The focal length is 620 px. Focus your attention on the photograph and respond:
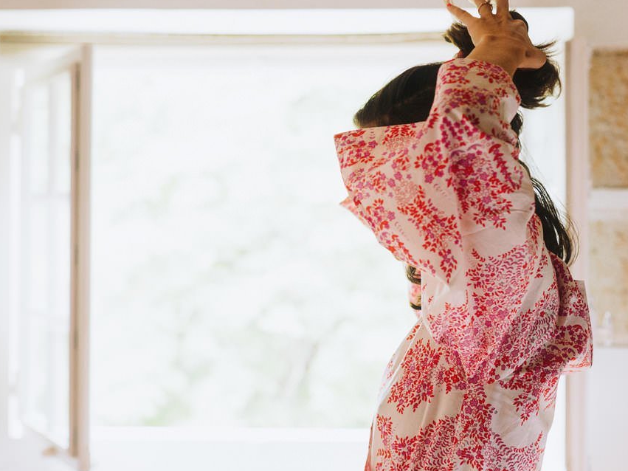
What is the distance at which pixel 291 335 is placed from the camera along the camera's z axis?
4399 millimetres

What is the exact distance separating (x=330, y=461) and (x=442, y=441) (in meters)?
1.34

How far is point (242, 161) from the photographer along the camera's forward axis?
163 inches

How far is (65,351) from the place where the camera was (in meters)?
1.76

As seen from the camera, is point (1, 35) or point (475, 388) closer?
point (475, 388)

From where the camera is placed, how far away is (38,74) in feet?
5.79

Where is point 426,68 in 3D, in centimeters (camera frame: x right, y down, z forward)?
(16, -24, 90)

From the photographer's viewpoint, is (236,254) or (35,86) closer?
(35,86)

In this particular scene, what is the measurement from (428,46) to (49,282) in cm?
138

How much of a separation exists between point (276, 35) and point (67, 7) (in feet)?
2.21

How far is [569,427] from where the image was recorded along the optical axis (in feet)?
5.00

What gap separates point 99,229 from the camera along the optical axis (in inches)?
159

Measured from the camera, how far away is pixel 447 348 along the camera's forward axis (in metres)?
0.88

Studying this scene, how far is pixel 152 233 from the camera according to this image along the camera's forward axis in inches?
165

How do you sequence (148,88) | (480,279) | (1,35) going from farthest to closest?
1. (148,88)
2. (1,35)
3. (480,279)

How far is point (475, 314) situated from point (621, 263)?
1096 millimetres

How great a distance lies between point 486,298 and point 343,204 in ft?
0.84

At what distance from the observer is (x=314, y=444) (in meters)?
2.11

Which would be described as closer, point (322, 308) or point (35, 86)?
point (35, 86)

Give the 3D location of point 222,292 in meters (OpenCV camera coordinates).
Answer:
(-0.64, 0.40, 4.29)

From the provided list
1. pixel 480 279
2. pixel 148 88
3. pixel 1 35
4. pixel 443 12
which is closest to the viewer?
pixel 480 279

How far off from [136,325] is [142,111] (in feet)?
4.91

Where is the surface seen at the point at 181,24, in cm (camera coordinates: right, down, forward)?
(-38, -60, 173)
